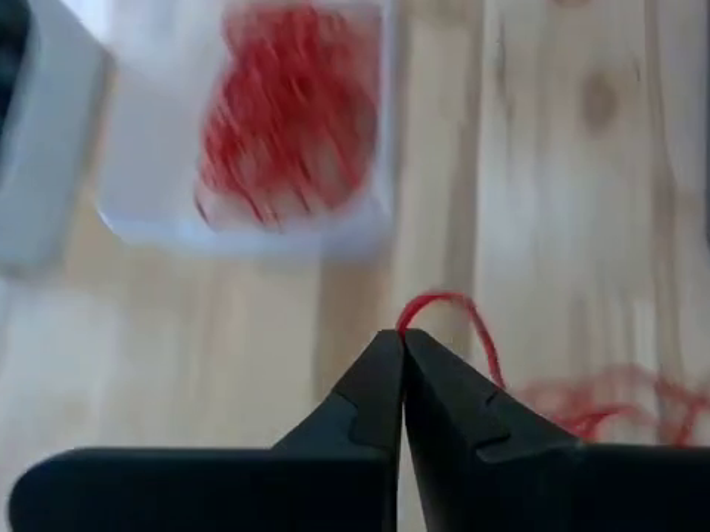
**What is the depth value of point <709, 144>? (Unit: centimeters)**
24.3 cm.

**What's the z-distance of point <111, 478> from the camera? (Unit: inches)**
Estimated at 1.4 in.

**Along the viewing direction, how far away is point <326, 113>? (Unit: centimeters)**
Somewhere near 27.7 cm.

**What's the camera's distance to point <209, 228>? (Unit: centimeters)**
30.7 cm, roughly.

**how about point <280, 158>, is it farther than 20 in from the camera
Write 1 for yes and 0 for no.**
0

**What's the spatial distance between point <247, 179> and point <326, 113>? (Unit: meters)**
My estimate is 0.062 m.

